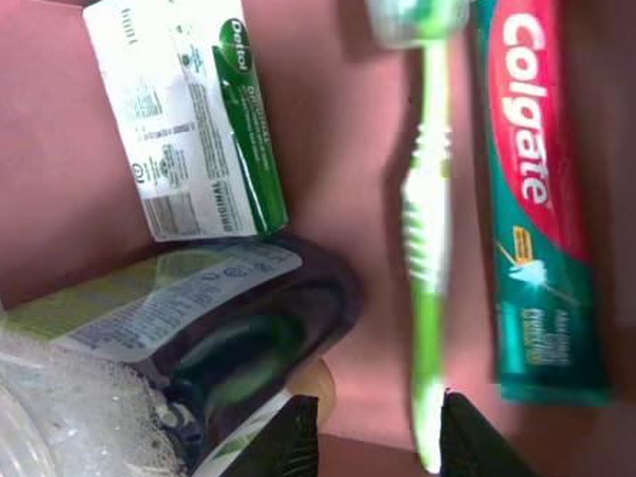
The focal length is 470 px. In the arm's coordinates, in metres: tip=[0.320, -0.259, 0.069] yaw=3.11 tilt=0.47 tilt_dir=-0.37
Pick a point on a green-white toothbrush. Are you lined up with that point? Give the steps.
Green-white toothbrush: pixel (416, 20)
Spot straight below the gripper: (459, 293)
Offset right in the picture ≈ -0.015 m
Offset up in the picture ≈ 0.085 m
Picture right, in the arm's axes = (cos(yaw), sin(yaw)) = (cos(3.11), sin(3.11)) = (-1.000, 0.032)
Picture up, in the arm's axes = (-sin(yaw), cos(yaw)) = (-0.032, -1.000)
Move = offset right × picture right + offset up × picture up = -0.015 × (-1.000, 0.032) + 0.085 × (-0.032, -1.000) = (0.012, -0.085) m
New position = tip + move = (0.320, -0.259) + (0.012, -0.085) = (0.332, -0.344) m
Distance to move = √(0.012² + (-0.085)²) = 0.086 m
Lined up (within 0.02 m)? 0.086 ≥ 0.02, so no
